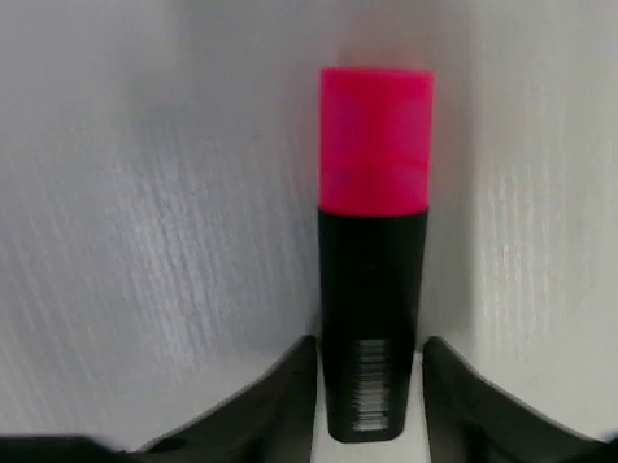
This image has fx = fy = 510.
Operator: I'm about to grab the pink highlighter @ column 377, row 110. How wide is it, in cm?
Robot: 2.6
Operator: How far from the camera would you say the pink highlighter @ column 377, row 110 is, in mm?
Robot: 109
